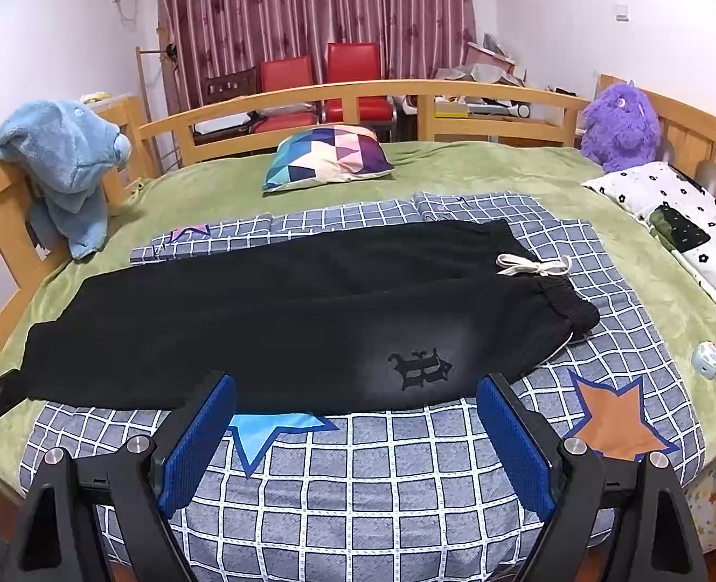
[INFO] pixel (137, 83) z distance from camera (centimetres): 157.7
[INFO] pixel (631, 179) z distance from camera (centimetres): 74.5
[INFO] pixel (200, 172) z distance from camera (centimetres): 107.5
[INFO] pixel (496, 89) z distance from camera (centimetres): 100.1
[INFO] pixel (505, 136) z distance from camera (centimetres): 114.5
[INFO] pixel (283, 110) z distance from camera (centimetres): 179.4
